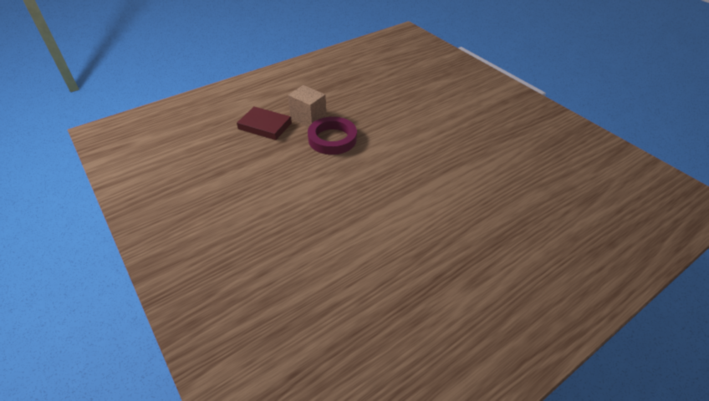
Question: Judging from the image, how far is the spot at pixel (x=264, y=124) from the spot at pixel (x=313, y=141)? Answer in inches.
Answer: 5.3

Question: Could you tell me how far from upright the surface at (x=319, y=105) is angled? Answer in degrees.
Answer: 0

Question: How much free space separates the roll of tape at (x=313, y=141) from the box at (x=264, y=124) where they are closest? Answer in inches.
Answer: 2.3

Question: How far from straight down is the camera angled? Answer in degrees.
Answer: 44

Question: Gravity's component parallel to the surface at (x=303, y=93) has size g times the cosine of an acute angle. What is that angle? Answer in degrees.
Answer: 90

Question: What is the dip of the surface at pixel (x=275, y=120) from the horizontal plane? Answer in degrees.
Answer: 0

